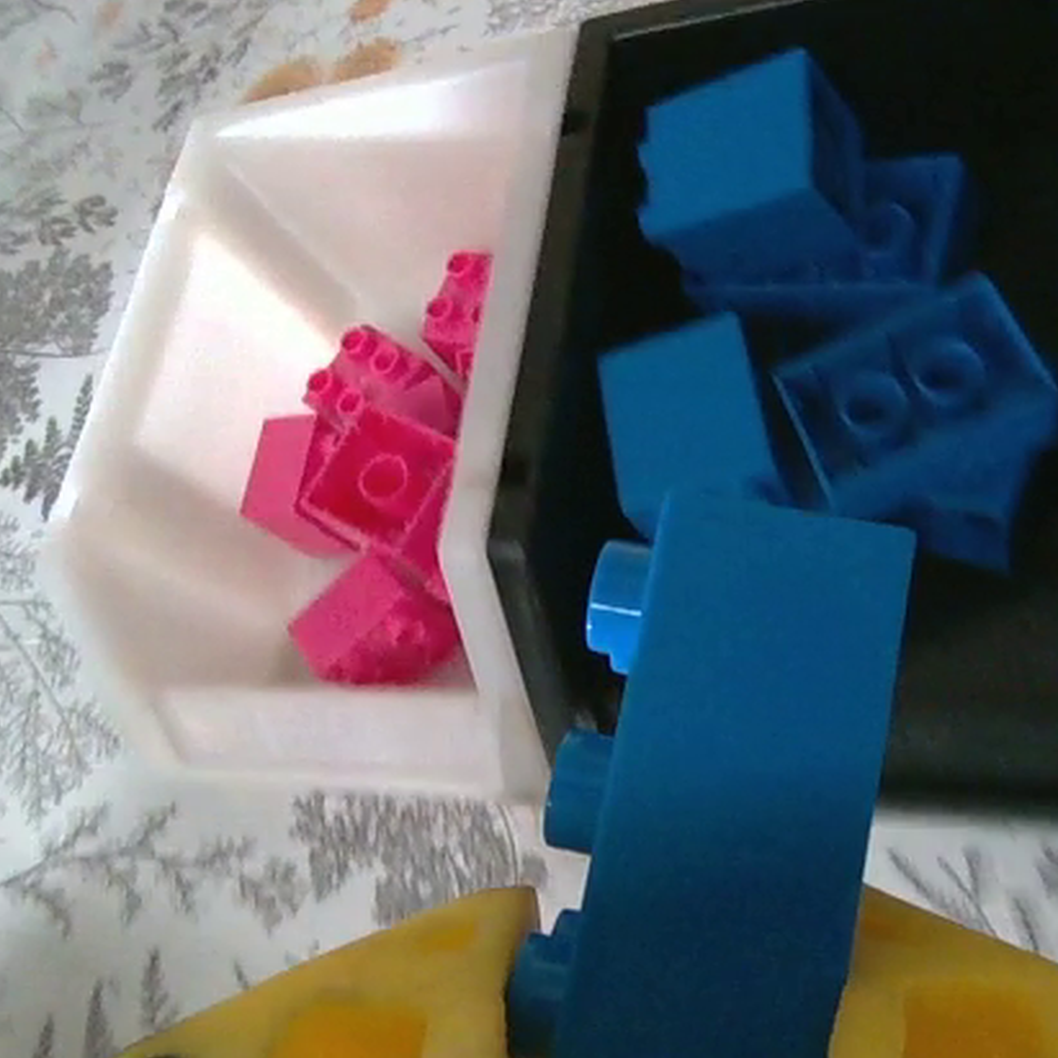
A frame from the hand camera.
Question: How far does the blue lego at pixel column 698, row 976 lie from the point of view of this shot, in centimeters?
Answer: About 7.4 centimeters.

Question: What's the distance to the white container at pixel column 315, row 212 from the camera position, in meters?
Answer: About 0.305 meters.

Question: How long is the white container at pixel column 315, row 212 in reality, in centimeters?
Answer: About 18.4 centimeters.

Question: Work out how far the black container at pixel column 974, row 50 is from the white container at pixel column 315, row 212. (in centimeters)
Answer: About 19.4 centimeters.

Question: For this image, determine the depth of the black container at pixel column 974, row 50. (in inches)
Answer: About 8.4 inches.

